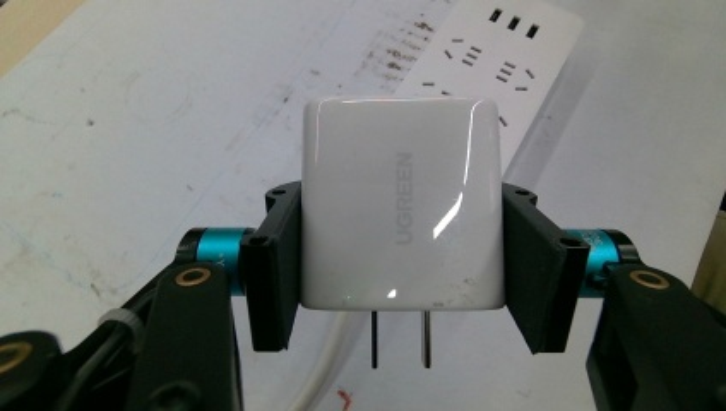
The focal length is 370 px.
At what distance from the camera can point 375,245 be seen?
7.5 cm

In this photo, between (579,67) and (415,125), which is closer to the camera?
(415,125)

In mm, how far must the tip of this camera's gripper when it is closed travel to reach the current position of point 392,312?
129

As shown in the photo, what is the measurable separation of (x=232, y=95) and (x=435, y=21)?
17.3 cm

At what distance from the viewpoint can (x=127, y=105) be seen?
28.5cm

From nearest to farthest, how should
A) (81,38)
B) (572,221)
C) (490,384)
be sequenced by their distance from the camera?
1. (490,384)
2. (572,221)
3. (81,38)

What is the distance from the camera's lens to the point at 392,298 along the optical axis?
0.249 ft

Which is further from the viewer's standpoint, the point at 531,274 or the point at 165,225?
the point at 165,225

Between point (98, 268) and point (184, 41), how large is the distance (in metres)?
0.187

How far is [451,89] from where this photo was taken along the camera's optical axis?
9.64 inches

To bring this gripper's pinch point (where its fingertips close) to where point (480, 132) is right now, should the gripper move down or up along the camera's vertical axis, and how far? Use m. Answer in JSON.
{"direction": "up", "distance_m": 0.023}

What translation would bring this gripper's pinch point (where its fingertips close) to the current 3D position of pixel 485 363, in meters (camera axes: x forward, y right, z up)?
(0.104, 0.062, -0.085)

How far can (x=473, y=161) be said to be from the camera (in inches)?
3.01

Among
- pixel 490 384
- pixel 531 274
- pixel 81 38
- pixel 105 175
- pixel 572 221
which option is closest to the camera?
pixel 531 274

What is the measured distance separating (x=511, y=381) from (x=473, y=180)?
18.5 cm

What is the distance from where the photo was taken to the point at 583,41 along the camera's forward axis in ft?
0.944

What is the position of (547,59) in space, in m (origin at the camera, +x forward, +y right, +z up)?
(0.250, 0.124, 0.099)

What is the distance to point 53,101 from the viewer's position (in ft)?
0.947

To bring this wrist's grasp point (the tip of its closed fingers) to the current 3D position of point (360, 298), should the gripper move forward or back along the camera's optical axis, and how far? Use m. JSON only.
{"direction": "back", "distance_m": 0.037}

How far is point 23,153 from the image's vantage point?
0.901ft

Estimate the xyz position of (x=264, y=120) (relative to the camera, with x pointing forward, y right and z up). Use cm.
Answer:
(27.6, -7.3, 6.3)

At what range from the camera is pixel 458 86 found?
0.805 feet

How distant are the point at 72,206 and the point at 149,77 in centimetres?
11.3

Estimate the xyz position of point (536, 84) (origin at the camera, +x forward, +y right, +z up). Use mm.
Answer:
(244, 114, 80)

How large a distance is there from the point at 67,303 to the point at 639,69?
0.434m

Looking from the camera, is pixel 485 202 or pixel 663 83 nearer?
pixel 485 202

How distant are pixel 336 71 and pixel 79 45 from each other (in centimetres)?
21.7
